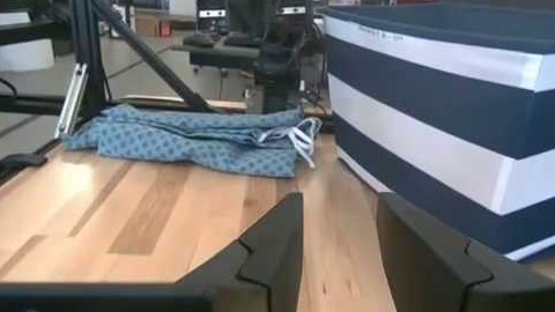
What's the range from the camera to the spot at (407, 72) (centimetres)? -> Somewhere near 40.3 centimetres.
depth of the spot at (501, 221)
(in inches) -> The spot at (501, 221) sits about 14.6 inches away.
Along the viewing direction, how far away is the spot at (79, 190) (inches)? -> The camera is 20.1 inches from the spot at (79, 190).
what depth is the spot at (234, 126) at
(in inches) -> Roughly 25.1 inches from the viewpoint.
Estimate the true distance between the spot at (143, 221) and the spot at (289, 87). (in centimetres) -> I'd say 40.8 centimetres.
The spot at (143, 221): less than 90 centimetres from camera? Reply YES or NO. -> YES
